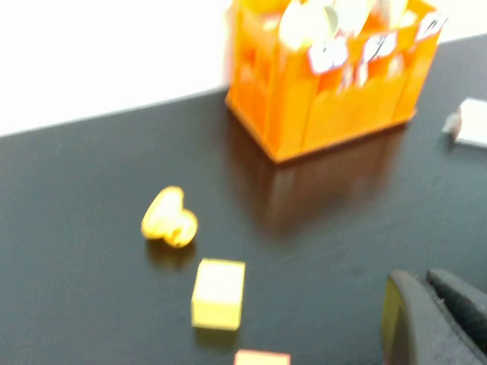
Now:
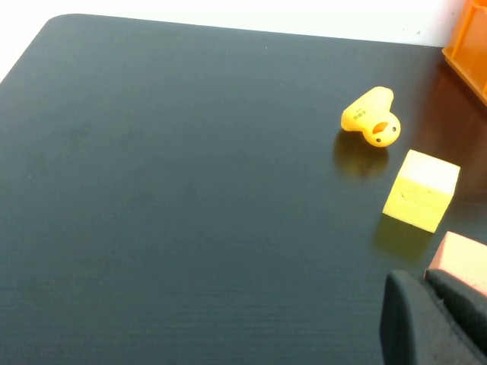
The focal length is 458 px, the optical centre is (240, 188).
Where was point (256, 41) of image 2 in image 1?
[48, 138]
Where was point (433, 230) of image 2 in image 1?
[236, 329]
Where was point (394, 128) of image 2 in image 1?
[189, 228]
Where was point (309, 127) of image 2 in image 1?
[116, 241]
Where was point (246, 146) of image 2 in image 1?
[55, 291]
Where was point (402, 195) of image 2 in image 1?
[203, 310]
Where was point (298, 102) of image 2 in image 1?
[101, 210]
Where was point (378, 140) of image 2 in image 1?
[178, 244]
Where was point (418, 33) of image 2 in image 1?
[203, 84]
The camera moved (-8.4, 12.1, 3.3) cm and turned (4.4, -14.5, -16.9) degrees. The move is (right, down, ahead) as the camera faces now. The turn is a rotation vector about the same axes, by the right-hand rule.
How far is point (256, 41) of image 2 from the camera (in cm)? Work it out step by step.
In image 1: (48, 138)
Lens distortion: small
Corrected for the turn = (48, 138) rotated by (-4.4, 14.5, 16.9) degrees = (189, 142)
Shift in y = 142 - 41 = 101 px
Pixels from centre = 142 - 188 = -46 px
Depth = (focal length × move down - pixels from centre × move ahead) / shift = (458 × 12.1 - (-46) × 3.3) / 101 = (5541.8 - (-151.8)) / 101 = 5693.6 / 101 = 56.4 cm
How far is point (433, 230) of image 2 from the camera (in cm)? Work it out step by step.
In image 1: (236, 329)
Lens distortion: small
Corrected for the turn = (236, 329) rotated by (-4.4, 14.5, 16.9) degrees = (305, 381)
Shift in y = 381 - 230 = 151 px
Pixels from centre = 381 - 188 = 193 px
Depth = (focal length × move down - pixels from centre × move ahead) / shift = (458 × 12.1 - 193 × 3.3) / 151 = (5541.8 - 636.9) / 151 = 4904.9 / 151 = 32.5 cm
